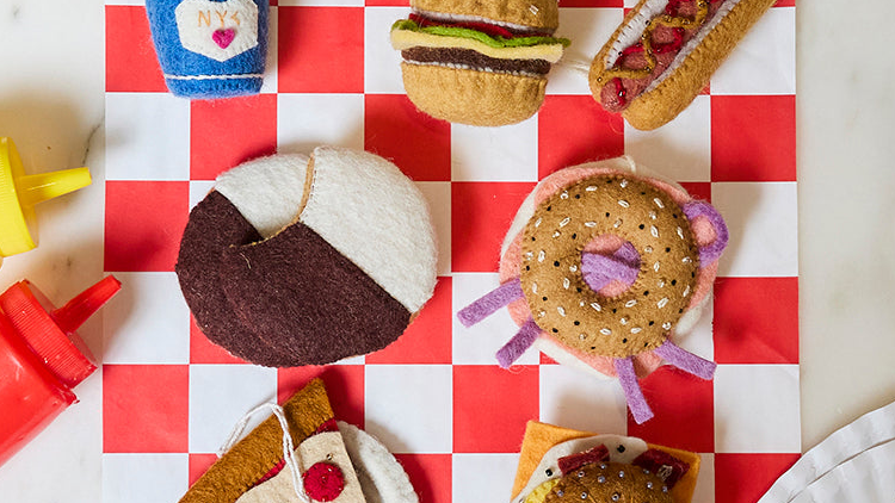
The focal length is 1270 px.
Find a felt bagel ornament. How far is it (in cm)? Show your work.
Pixel: (608, 274)
Edge pixels: (464, 323), (726, 225)
Size in pixels = sqrt((726 - 464)^2 + (323 - 225)^2) = 280 px
True size ≈ 9.2 cm
Depth = focal length * true size / size in pixels = 1270 * 9.2 / 280 = 41.7 cm
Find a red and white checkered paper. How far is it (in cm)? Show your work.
Pixel: (469, 218)
Edge pixels: (107, 355), (791, 144)
Size in pixels = sqrt((791 - 107)^2 + (355 - 144)^2) = 716 px
True size ≈ 25.3 cm
Depth = focal length * true size / size in pixels = 1270 * 25.3 / 716 = 44.9 cm
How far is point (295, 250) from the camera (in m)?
0.42
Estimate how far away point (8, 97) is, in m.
0.45
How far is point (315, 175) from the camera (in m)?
0.42
